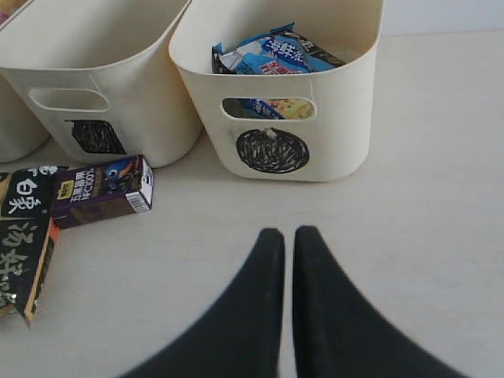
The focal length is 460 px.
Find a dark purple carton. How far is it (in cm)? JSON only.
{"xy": [112, 189], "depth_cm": 43.4}
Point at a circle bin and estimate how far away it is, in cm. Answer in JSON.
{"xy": [83, 55], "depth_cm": 54.3}
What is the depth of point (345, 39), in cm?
57.7
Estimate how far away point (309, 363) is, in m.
0.065
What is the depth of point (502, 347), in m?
0.320
